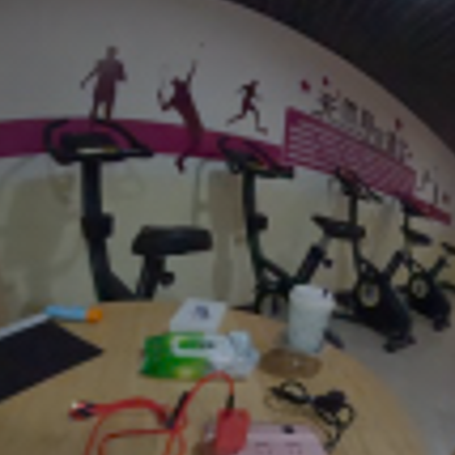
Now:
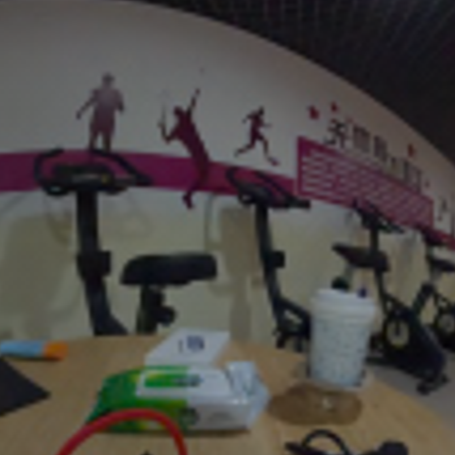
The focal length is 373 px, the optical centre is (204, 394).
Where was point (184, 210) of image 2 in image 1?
[176, 173]
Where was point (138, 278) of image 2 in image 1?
[144, 249]
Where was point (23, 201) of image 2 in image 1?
[27, 166]
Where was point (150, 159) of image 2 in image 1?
[147, 126]
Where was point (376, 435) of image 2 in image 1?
[327, 385]
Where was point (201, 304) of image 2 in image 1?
[188, 259]
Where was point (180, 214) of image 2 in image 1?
[172, 177]
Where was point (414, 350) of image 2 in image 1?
[384, 311]
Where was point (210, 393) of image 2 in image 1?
[221, 354]
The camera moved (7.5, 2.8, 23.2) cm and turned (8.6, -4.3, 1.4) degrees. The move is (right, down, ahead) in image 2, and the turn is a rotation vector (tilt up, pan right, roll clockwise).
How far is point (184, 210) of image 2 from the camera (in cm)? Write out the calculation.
In image 1: (176, 173)
Lens distortion: too large to triangulate
Depth by eye ≈ 204.5 cm
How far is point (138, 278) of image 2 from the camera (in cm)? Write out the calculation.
In image 1: (144, 249)
Lens distortion: too large to triangulate
Depth by eye ≈ 101.2 cm
